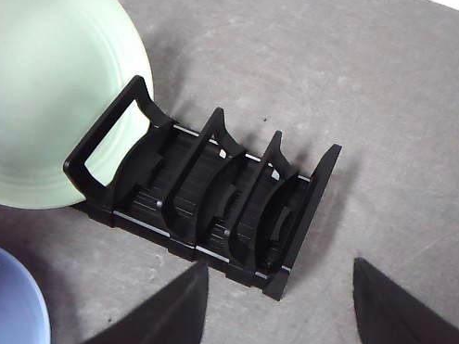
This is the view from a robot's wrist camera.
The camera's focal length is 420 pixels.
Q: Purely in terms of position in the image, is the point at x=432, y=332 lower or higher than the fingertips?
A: lower
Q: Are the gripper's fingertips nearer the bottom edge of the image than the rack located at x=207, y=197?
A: yep
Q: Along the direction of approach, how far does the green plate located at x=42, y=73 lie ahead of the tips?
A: 25.0 cm
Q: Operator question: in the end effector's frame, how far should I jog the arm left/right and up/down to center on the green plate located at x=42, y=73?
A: left by 19.7 cm, up by 2.3 cm
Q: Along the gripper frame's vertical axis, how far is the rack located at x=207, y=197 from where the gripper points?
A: down by 8.2 cm
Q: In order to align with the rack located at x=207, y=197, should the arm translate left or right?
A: left
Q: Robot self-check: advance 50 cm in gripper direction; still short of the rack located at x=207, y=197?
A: nope
